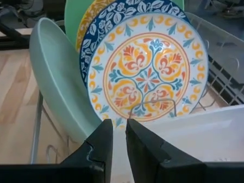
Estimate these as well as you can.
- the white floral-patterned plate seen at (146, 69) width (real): 13.6 cm
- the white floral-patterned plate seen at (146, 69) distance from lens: 28.5 cm
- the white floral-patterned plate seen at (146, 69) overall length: 19.2 cm
